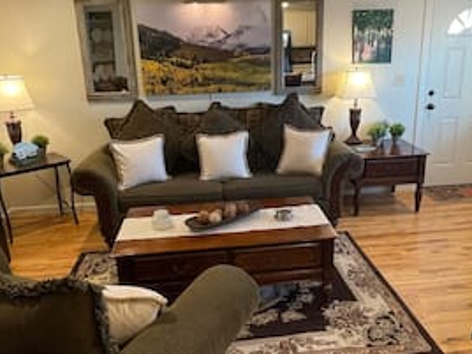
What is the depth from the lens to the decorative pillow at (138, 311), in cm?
134.2
